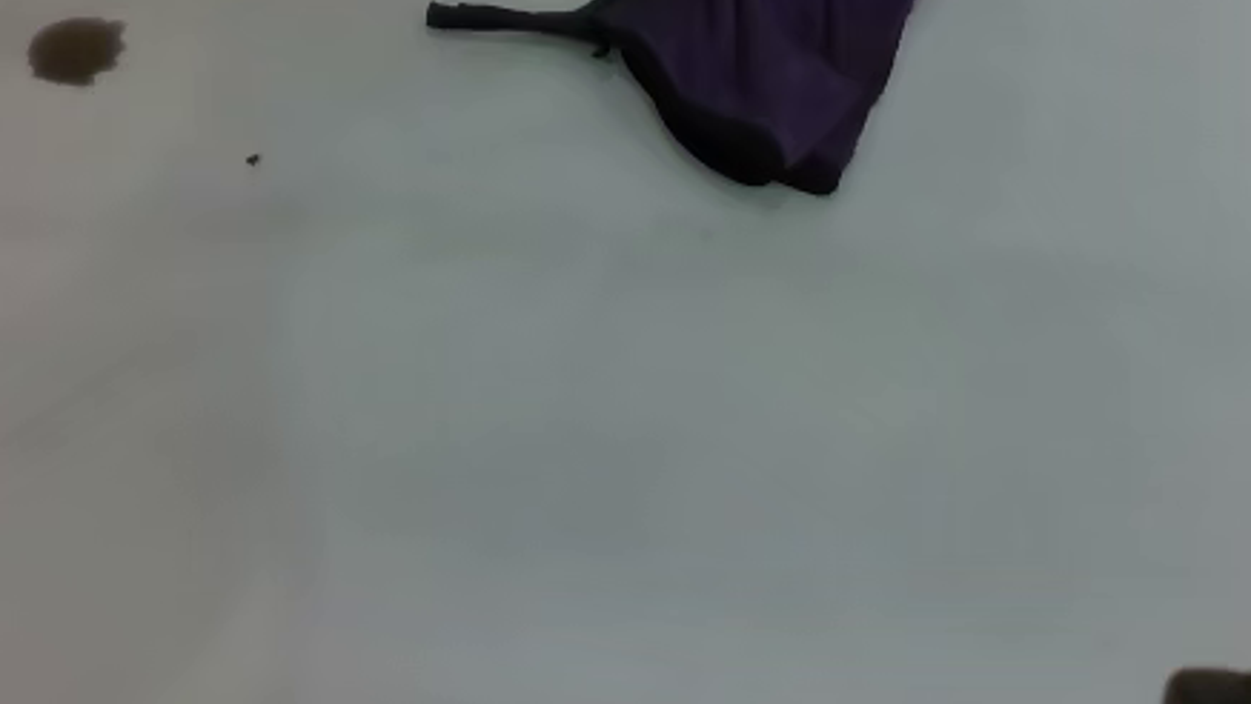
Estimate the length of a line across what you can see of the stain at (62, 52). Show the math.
Physical size ≈ 3.2 cm
Edges: (30, 52), (121, 52)
Size in the image = 121 - 30 = 91 px
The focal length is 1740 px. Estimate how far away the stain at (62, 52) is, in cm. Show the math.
Depth = focal length × physical size / size in the image = 1740 × 3.2 / 91 = 61.2 cm
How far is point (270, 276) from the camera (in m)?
0.56
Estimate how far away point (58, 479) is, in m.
0.53
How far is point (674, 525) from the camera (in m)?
0.52
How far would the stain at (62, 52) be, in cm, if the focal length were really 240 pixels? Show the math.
Depth = focal length × physical size / size in the image = 240 × 3.2 / 91 = 8.4 cm
